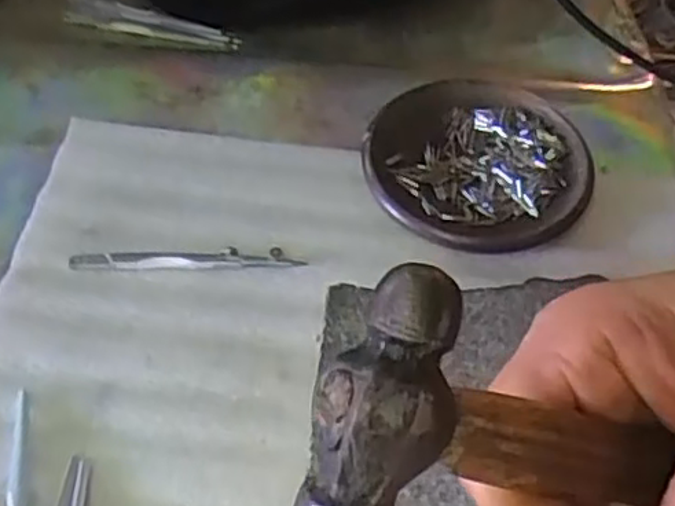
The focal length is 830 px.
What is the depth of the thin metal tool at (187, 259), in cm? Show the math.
Edges: (69, 267), (301, 260)
True size across the line of sight ≈ 10.9 cm
Size in pixels = √((301 − 69)² + (267 − 260)²) = 232 px
Distance from the camera = focal length × true size ÷ size in pixels = 830 × 10.9 ÷ 232 = 39.0 cm
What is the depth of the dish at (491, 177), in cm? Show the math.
Edges: (362, 165), (594, 165)
True size across the line of sight ≈ 12.0 cm
Size in pixels = 594 − 362 = 232 px
Distance from the camera = focal length × true size ÷ size in pixels = 830 × 12.0 ÷ 232 = 42.9 cm
